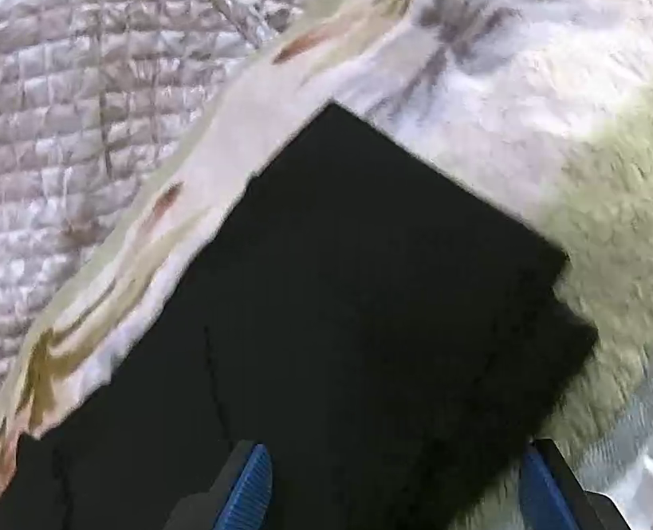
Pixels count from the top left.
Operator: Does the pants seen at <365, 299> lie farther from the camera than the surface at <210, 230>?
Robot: no
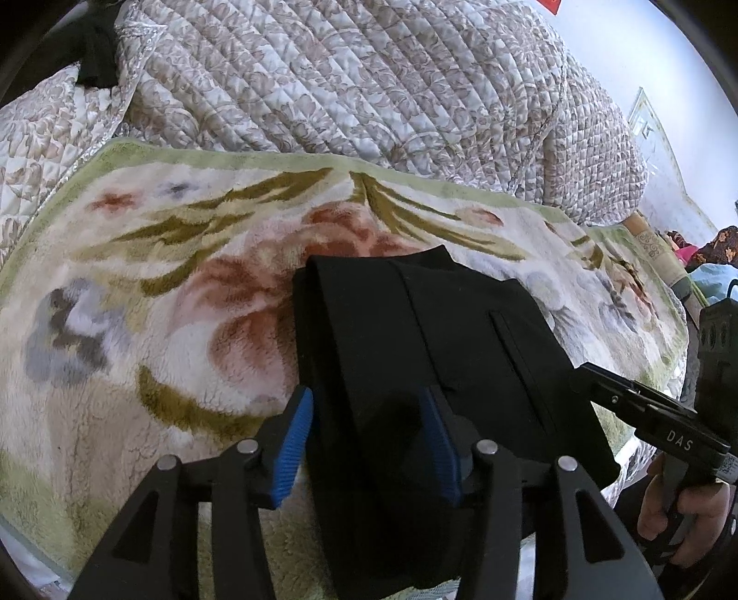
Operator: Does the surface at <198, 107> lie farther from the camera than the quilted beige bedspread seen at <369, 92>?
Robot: no
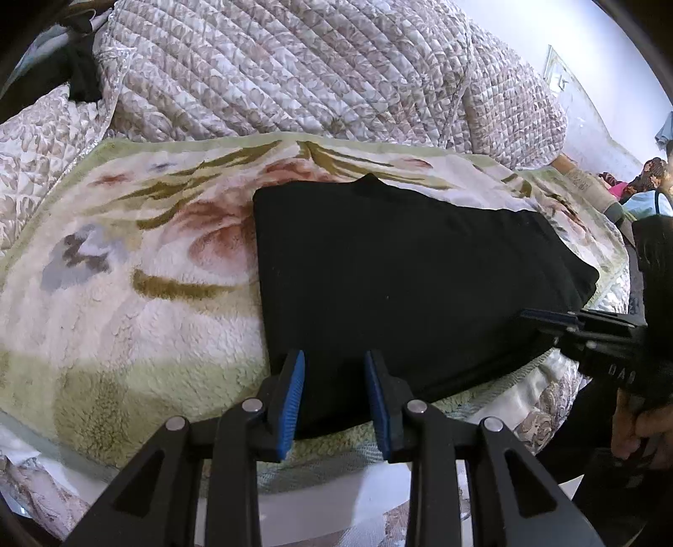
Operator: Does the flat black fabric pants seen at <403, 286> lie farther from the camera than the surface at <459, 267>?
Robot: no
